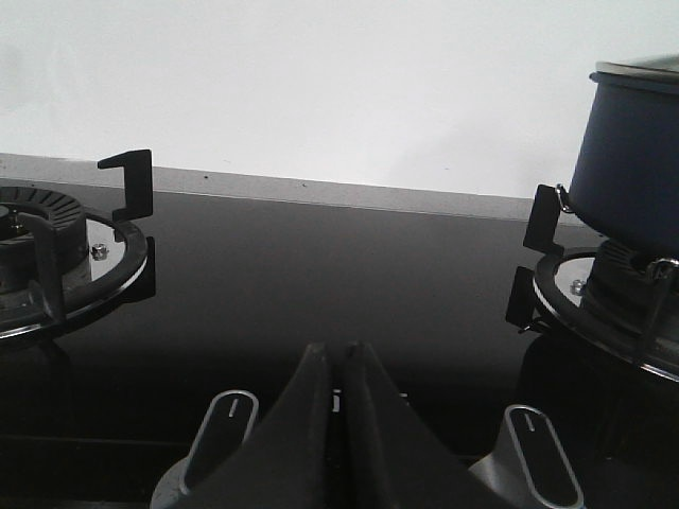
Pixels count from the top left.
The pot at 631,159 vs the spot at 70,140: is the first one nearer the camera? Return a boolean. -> true
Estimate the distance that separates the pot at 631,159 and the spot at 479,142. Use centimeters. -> 30.0cm
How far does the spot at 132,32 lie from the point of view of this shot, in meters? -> 0.504m
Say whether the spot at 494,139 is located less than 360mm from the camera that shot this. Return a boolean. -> false
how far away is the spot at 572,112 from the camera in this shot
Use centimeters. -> 55.9cm
